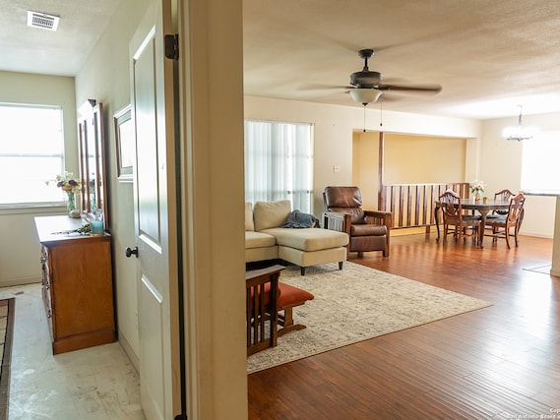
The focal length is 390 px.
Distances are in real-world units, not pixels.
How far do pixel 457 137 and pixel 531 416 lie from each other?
25.1 feet

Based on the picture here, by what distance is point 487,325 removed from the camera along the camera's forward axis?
3.30 meters

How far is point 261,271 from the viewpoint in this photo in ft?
9.04

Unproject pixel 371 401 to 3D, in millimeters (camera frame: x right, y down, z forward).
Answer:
(518, 1087, 2198)

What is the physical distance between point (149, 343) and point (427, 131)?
7506 mm

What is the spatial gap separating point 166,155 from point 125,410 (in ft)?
4.96

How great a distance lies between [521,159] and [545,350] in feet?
21.1

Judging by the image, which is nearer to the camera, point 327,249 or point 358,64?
point 358,64

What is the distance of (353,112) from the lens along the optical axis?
699cm

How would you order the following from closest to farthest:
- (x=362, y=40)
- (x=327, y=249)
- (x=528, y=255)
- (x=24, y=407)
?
(x=24, y=407) → (x=362, y=40) → (x=327, y=249) → (x=528, y=255)

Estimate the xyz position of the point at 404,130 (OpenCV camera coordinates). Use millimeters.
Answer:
(2467, -1574, 7671)

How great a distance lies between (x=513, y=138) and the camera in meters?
6.98

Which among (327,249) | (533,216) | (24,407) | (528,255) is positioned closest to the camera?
(24,407)

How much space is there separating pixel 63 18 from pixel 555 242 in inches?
229

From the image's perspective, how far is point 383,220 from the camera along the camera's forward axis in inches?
243

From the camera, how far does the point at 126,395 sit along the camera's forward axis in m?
2.26

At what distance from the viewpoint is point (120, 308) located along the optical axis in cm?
289

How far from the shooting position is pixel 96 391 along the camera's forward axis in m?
2.30

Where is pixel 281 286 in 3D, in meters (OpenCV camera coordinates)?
(0.02, 0.62, 3.15)

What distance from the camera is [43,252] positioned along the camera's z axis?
3.04m

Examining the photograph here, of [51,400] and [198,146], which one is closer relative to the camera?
[198,146]

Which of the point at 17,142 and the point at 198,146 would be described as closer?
the point at 198,146

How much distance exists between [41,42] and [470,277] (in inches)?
206
